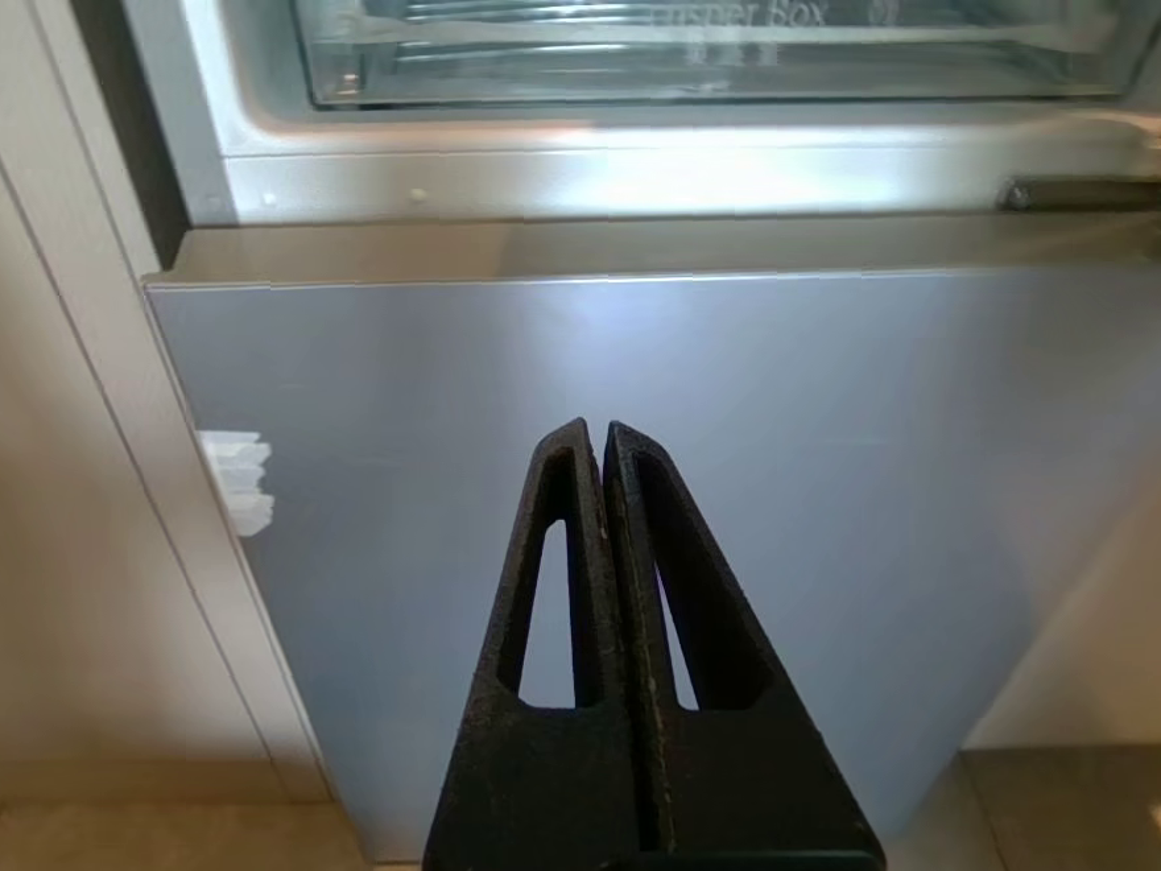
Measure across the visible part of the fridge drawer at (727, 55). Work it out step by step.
Real size ≈ 44.9 cm
Edges: (300, 55), (1145, 55)
Size in pixels = 1145 - 300 = 845 px
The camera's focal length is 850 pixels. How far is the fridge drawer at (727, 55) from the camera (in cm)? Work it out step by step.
Distance = focal length × real size / size in pixels = 850 × 44.9 / 845 = 45.2 cm
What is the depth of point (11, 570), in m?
0.711
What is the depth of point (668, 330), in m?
0.457
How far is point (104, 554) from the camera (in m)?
0.702
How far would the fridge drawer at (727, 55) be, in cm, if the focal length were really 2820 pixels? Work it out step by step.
Distance = focal length × real size / size in pixels = 2820 × 44.9 / 845 = 149.8 cm
